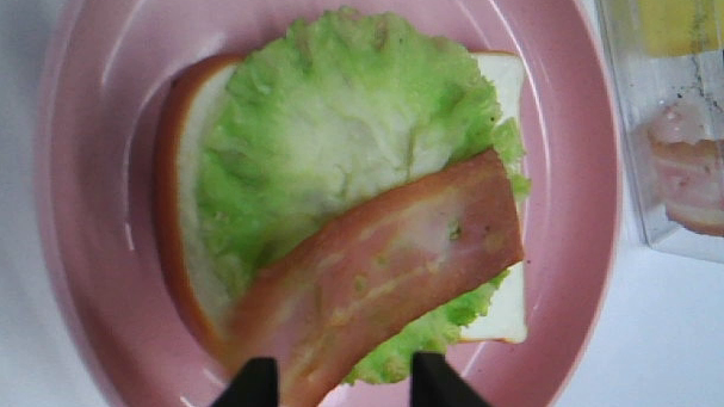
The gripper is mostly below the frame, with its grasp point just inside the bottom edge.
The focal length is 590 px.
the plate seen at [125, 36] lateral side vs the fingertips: left
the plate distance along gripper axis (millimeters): 67
